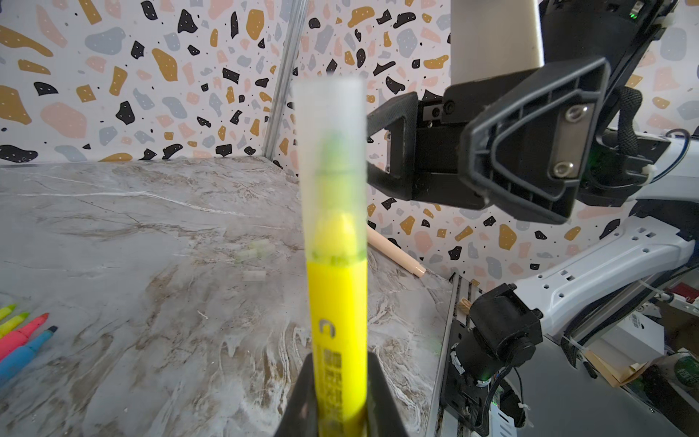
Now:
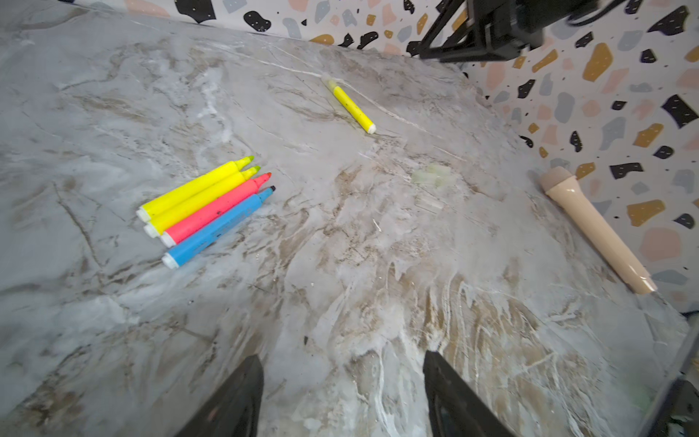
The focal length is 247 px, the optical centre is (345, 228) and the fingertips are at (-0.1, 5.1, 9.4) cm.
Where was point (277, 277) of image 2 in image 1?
[69, 427]
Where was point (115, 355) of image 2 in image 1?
out of view
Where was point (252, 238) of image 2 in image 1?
[23, 399]
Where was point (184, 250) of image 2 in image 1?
out of view
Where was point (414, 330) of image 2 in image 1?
[256, 393]
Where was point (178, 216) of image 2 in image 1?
out of view
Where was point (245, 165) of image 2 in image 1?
[3, 318]
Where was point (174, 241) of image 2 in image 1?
out of view
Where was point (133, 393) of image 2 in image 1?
out of view
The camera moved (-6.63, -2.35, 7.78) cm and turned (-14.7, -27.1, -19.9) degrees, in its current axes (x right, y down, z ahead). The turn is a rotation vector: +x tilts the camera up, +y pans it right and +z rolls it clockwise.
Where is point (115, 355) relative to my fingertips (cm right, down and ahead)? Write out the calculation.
In image 1: out of view, so can't triangulate
Depth by eye ≈ 17.2 cm
Right of the camera ≈ -16.1 cm
Down from the camera ≈ 8.2 cm
Offset = (right, down, depth) − fingertips = (-16.1, 8.2, 17.2) − (-0.1, 5.1, 9.4) = (-16.0, 3.1, 7.8) cm
Between the fingers? no
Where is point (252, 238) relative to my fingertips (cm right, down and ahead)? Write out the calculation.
In image 1: (23, 399)
Lens distortion: small
Without the rotation = (23, 399) rotated by (14.7, 27.1, 19.9) degrees = (224, 224)
Disparity in x = 224 − 252 = -28 px
Pixels from centre = 224 − 345 = -121 px
Depth = (focal length × move right − pixels from centre × move ahead) ÷ disparity = (247 × (-6.63) − (-121) × 7.78) ÷ (-28) = (-1637.61 − (-941.38)) ÷ (-28) = -696.23 ÷ (-28) = 24.9 cm
Right of the camera = (x − centre x) × depth ÷ focal length = (252 − 345) × 24.9 ÷ 247 = -9.4 cm
Down from the camera = (y − centre y) × depth ÷ focal length = (238 − 228) × 24.9 ÷ 247 = 1.0 cm
Offset = (right, down, depth) − fingertips = (-9.4, 1.0, 24.9) − (-0.1, 5.1, 9.4) = (-9.3, -4.1, 15.5) cm
Between the fingers? no
